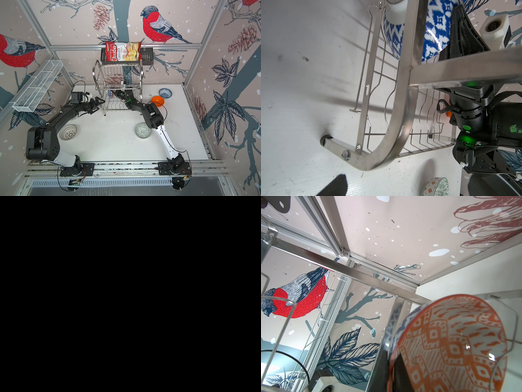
Measured from the fingertips in the gripper frame, the round bowl at (x=435, y=27) lies 3.4 cm right, 9.9 cm up and 10.1 cm forward.
